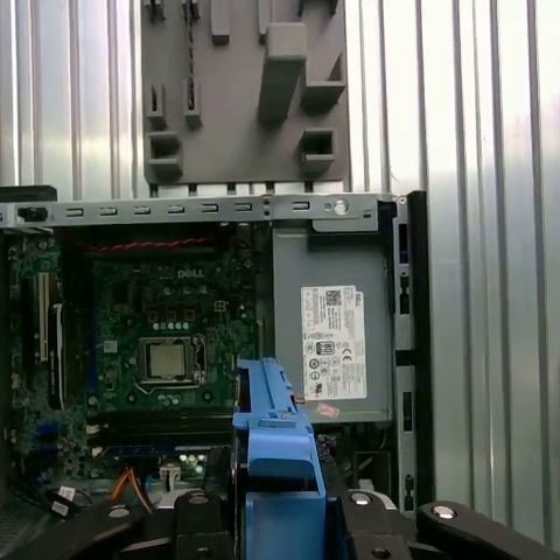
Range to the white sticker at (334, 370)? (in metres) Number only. 0.315
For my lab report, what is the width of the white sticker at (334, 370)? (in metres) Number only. 0.041
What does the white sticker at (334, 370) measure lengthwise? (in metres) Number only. 0.077
